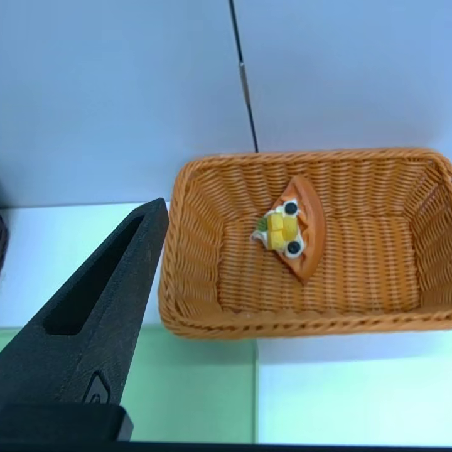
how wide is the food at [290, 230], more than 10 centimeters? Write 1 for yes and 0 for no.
0
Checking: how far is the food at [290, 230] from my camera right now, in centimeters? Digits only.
41.0
